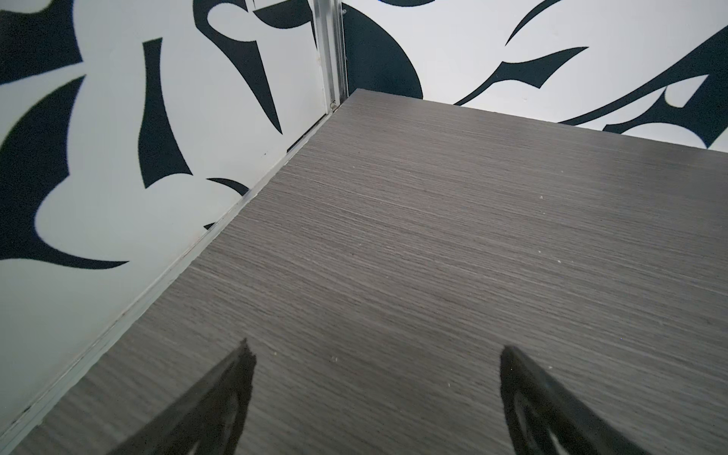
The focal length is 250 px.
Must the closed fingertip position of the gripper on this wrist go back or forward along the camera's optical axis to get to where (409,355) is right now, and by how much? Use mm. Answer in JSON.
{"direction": "forward", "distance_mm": 71}

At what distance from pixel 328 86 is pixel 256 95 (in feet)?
0.539

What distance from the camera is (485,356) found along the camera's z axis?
0.537 feet

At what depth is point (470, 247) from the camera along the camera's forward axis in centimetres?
22.2

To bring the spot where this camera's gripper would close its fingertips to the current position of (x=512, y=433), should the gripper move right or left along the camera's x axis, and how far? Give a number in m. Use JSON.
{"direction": "right", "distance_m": 0.044}

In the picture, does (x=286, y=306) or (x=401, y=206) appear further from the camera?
(x=401, y=206)

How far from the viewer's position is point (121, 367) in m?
0.163

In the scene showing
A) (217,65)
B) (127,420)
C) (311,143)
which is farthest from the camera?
(311,143)

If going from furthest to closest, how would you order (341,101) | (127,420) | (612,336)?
(341,101), (612,336), (127,420)

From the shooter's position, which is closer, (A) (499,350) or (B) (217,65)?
(A) (499,350)

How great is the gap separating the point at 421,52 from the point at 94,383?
1.571 ft

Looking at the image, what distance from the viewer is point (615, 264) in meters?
0.208

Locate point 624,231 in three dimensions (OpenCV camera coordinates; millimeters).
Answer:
(228, 12, 231)

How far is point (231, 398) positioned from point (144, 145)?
235 millimetres

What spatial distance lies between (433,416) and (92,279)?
0.282m

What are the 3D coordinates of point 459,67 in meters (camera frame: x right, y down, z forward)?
(0.131, -0.214, 0.388)

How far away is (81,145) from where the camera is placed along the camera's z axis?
0.610 ft

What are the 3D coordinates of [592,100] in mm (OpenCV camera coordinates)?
(303, -152, 352)

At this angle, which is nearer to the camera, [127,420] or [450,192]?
[127,420]

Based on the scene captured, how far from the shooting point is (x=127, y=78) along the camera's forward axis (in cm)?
20.2

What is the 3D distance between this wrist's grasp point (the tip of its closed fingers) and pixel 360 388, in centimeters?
7.5

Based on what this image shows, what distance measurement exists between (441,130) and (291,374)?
1.032ft

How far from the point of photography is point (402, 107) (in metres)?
0.394

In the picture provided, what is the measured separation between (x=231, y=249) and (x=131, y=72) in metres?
0.152

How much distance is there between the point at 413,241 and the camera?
0.227m

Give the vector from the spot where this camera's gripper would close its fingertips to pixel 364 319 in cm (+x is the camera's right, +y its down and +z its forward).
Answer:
(-0.6, 1.7, 8.7)

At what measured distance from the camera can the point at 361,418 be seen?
14.4 cm
